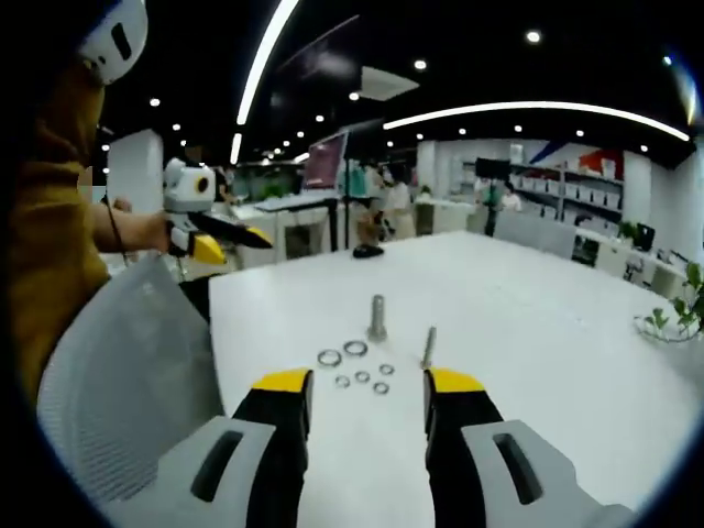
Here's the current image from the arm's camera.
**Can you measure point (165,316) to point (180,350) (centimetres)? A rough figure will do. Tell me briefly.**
Straight-line distance, point (165,316) to point (180,350): 6 cm.

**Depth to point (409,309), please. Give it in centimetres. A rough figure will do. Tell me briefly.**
Along the camera's viewing axis, point (409,309) is 43 cm out.

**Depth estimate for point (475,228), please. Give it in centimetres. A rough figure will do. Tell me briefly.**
The camera is separated from point (475,228) by 275 cm.

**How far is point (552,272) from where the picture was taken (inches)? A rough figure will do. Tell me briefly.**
Point (552,272) lies at roughly 26 in from the camera.

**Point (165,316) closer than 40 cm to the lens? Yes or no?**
yes

